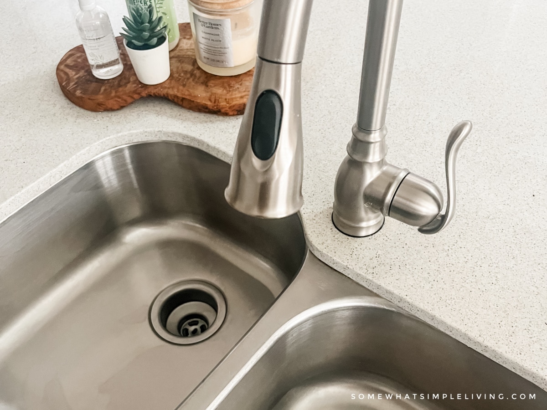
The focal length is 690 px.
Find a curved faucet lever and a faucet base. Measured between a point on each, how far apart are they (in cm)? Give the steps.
Curved faucet lever: pixel (451, 176), depth ≈ 69.6 cm
Faucet base: pixel (359, 227), depth ≈ 78.6 cm
Difference in the image plane ≈ 9.7 cm
Depth difference = 78.6 - 69.6 = 9.0 cm
Distance = √(difference in the image plane² + depth difference²) = √(9.7² + 9.0²) = 13.2 cm
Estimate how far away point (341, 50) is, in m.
1.033
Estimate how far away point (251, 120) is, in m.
0.584
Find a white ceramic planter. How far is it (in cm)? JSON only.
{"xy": [150, 63], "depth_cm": 91.8}
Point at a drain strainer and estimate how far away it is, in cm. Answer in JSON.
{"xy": [188, 312], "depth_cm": 98.1}
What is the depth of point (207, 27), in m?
0.902
